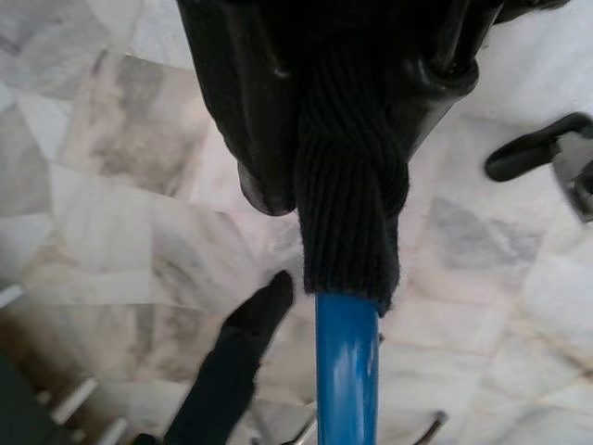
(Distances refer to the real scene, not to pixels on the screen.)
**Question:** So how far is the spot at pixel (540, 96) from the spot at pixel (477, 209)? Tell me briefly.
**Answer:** 240 millimeters or so.

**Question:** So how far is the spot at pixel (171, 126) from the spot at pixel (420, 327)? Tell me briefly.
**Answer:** 790 millimeters or so.

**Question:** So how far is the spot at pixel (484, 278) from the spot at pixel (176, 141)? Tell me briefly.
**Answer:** 791 millimeters or so.

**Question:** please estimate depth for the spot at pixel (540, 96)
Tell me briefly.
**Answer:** 680 millimeters, roughly.

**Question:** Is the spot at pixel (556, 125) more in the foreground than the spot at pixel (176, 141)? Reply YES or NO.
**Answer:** YES

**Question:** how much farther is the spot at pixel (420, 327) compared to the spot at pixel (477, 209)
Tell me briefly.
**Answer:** 156 millimeters, approximately.

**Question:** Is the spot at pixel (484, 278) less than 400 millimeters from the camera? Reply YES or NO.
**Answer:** NO

